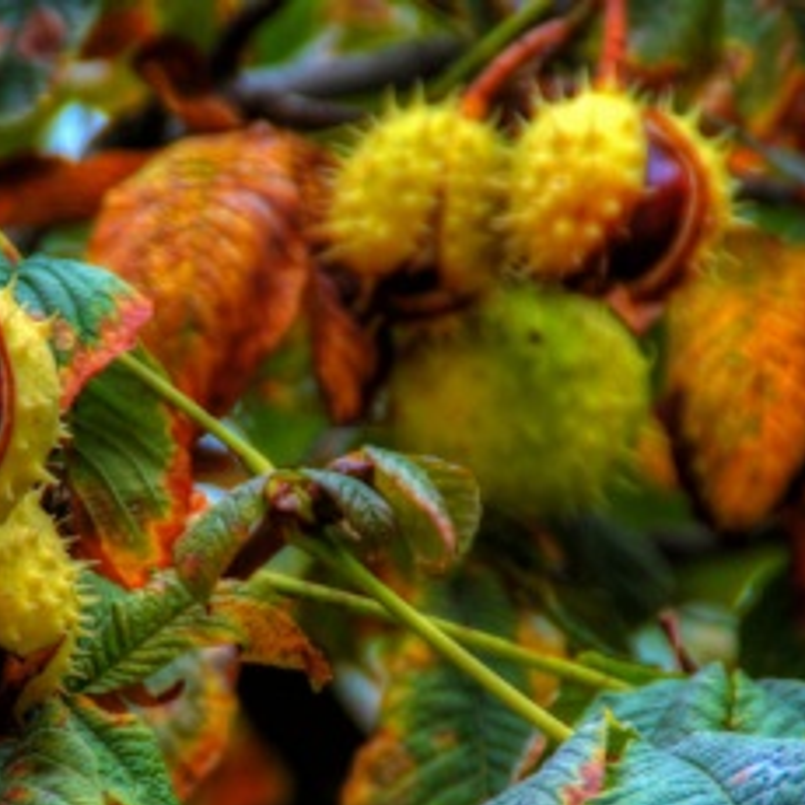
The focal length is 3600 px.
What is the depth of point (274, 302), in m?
0.73
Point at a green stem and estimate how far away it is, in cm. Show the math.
Position in the image: (355, 565)
Edge pixels: (127, 355), (561, 740)
Size in the image = √((561 − 127)² + (740 − 355)²) = 580 px
True size ≈ 10.6 cm
Distance = focal length × true size ÷ size in the image = 3600 × 10.6 ÷ 580 = 65.8 cm
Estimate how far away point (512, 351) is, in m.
0.74
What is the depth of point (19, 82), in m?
0.78
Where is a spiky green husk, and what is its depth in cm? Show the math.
Position in the image: (526, 397)
Edge pixels: (390, 386), (645, 411)
Size in the image = √((645 − 390)² + (411 − 386)²) = 256 px
True size ≈ 5.3 cm
Distance = focal length × true size ÷ size in the image = 3600 × 5.3 ÷ 256 = 74.5 cm
